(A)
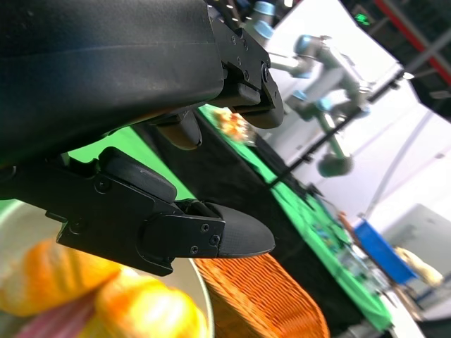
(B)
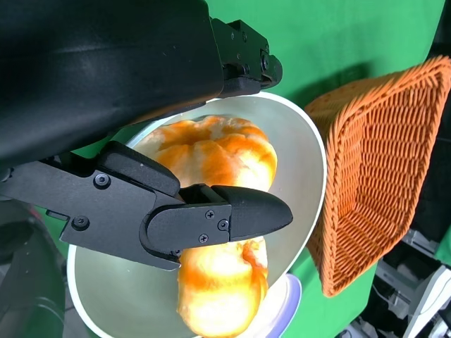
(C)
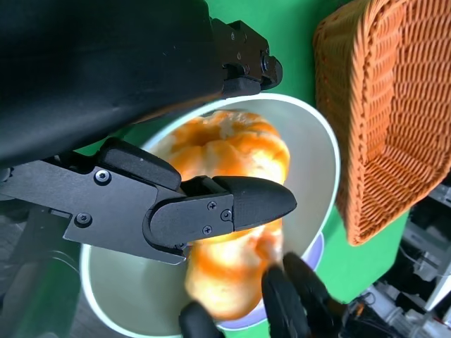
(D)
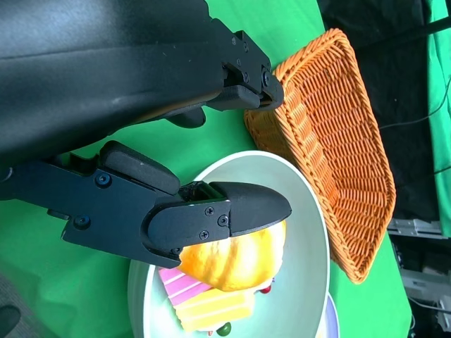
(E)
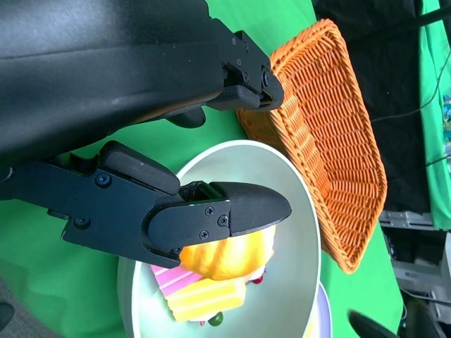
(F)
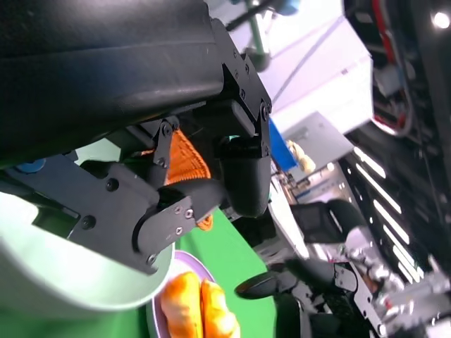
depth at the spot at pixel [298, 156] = 1.16m
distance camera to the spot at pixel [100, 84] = 0.07m
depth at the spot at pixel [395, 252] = 4.79m
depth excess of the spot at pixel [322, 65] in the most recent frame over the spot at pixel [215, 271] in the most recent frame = 1.20m
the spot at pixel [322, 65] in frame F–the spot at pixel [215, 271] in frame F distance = 1.61m
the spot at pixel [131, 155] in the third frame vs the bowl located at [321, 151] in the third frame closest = the spot at pixel [131, 155] in the third frame
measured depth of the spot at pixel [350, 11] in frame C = 0.22m
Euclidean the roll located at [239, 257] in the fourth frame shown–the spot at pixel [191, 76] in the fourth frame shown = 0.15m
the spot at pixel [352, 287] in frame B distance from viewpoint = 0.65m
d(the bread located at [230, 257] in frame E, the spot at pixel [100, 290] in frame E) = 0.12m
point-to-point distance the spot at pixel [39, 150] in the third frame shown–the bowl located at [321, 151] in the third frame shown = 0.22m
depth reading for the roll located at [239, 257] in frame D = 0.19m
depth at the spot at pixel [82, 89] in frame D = 0.06m
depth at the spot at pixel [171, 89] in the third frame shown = 0.08m
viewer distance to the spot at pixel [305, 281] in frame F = 0.20m
